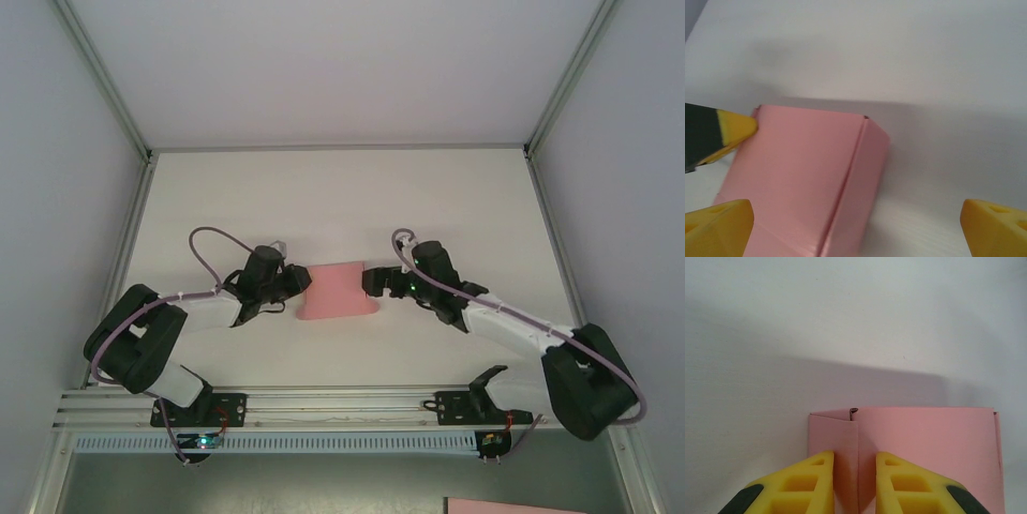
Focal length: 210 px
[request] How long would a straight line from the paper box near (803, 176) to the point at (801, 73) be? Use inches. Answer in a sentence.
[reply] It's about 6.2 inches.
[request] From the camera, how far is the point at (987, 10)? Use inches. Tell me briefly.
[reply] About 6.9 inches from the camera.
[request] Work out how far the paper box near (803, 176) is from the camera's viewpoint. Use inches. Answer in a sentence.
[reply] It's 6.3 inches away.
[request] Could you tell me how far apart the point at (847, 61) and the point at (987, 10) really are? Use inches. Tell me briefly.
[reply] Looks like 5.4 inches.
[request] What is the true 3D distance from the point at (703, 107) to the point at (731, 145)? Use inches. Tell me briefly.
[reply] ~1.6 inches
